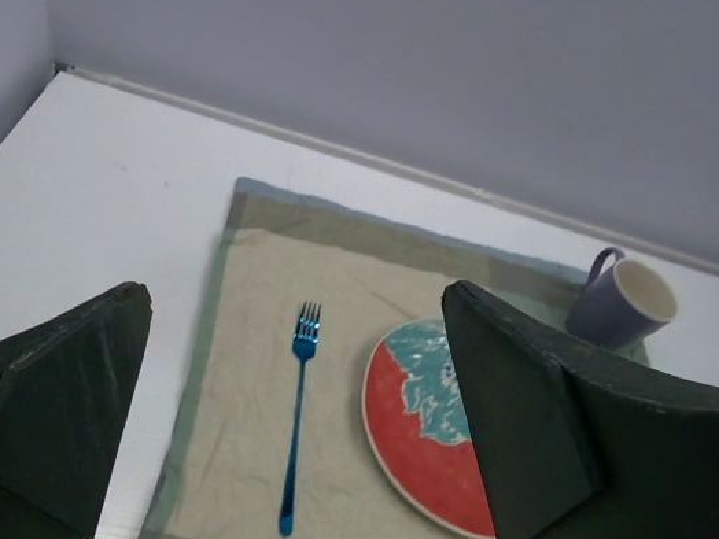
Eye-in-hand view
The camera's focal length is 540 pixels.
From the fingertips, the distance to the plate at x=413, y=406 comes to 15.9 inches.
To line the gripper up with the placemat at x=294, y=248, it needs to move 0.8 inches to the left.
Measured from the fingertips, the blue fork is 15.3 inches away.
